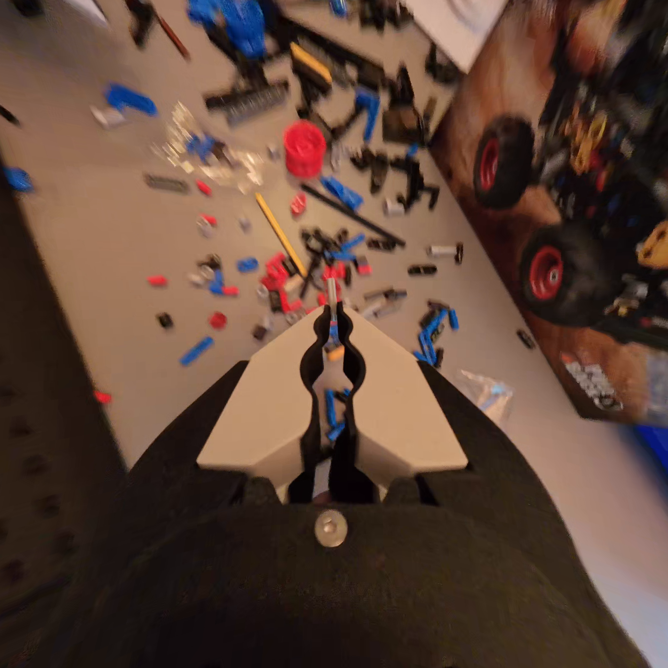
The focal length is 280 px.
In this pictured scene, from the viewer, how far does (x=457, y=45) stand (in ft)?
0.901

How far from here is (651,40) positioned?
0.118m

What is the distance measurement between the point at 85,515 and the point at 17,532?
0.097 ft

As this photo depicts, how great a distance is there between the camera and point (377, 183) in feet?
0.747

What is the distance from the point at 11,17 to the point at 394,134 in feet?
1.002

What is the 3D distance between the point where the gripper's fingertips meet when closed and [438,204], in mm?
159

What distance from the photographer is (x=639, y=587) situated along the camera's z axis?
0.659 ft

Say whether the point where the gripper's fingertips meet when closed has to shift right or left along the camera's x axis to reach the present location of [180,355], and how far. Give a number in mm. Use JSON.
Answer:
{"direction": "left", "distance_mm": 103}

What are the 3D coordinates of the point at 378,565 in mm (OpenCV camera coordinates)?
(7, 37, 45)

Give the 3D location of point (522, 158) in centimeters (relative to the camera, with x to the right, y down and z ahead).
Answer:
(12.2, -11.4, 18.2)

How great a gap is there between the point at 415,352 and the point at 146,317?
18.9cm

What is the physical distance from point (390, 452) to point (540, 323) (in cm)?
21.4

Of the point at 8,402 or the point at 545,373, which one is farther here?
the point at 545,373

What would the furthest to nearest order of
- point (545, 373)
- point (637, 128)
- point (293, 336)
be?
point (545, 373) > point (637, 128) > point (293, 336)

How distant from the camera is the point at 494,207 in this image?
8.41 inches

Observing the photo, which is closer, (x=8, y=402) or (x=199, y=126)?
(x=8, y=402)

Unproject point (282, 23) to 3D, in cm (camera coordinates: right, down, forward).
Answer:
(-4.5, -27.1, 24.4)

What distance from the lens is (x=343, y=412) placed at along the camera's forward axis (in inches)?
7.65

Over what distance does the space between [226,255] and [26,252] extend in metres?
0.117

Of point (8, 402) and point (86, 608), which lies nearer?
point (86, 608)

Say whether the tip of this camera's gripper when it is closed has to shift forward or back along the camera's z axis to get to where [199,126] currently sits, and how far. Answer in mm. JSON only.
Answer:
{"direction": "forward", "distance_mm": 67}

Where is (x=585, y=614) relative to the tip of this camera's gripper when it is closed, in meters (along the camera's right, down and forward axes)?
(0.038, 0.058, -0.109)

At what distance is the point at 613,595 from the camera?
197 mm

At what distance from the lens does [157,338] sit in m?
0.186

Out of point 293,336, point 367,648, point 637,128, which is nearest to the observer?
point 367,648

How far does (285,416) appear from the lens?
75 millimetres

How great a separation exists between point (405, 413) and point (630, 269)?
0.174m
